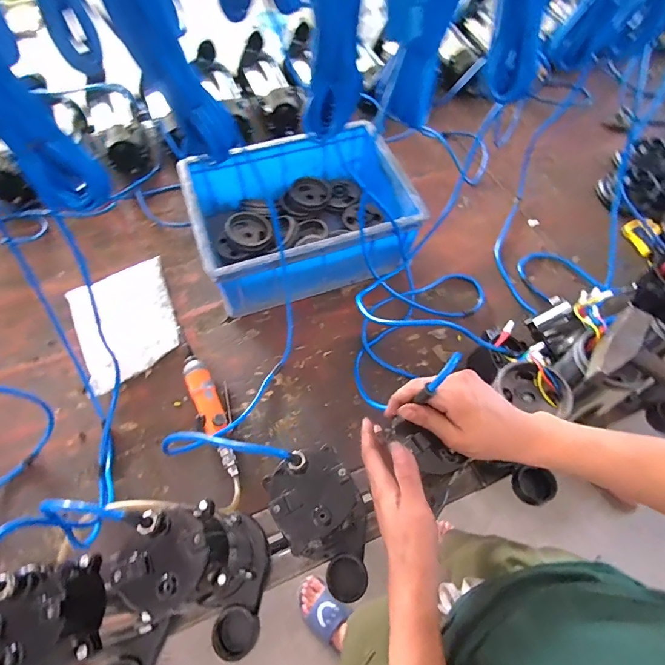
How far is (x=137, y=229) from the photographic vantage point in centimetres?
86.3

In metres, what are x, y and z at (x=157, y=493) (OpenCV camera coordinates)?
(-0.274, 0.252, 0.607)

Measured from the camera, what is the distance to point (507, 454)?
0.377 metres

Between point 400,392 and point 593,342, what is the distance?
318mm

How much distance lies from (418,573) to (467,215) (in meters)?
0.775

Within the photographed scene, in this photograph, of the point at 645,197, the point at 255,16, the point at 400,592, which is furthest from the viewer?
the point at 255,16

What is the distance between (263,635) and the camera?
114.4cm

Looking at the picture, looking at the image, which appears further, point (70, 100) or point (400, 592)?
point (70, 100)

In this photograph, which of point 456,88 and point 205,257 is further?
point 456,88

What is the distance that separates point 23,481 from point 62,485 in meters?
0.061

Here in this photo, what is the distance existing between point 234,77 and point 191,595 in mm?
1170

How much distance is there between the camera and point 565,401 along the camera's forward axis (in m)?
0.488

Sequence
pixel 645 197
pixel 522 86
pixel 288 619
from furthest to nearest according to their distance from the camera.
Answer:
pixel 288 619, pixel 645 197, pixel 522 86

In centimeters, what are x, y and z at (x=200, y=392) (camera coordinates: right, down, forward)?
(-22.3, 10.2, 65.4)

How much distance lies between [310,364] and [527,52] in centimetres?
54.4

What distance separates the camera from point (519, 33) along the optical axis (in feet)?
1.491

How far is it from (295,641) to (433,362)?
1.024 m

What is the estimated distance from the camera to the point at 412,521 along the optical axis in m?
0.349

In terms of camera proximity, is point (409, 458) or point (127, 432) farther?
point (127, 432)

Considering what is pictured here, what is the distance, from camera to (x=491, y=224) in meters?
0.885

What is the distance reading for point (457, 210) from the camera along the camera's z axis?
2.938 ft

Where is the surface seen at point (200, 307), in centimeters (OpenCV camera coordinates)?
(-26.4, -4.9, 77.3)

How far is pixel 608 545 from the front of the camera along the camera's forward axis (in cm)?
114.0
